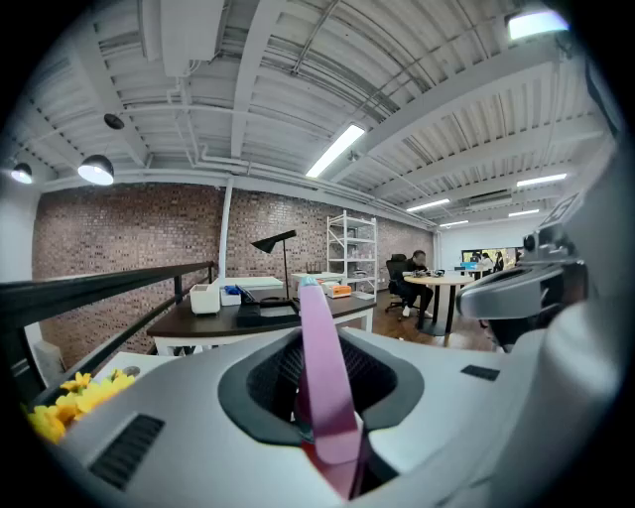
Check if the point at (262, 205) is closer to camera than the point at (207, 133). No
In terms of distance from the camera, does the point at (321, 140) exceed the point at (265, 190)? No
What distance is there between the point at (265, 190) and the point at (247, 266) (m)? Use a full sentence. The straight-line distance between the point at (265, 190) and the point at (247, 266) is 1.59 m.
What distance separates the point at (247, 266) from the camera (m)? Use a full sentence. From the look of it, the point at (247, 266) is 2.61 m from the camera.
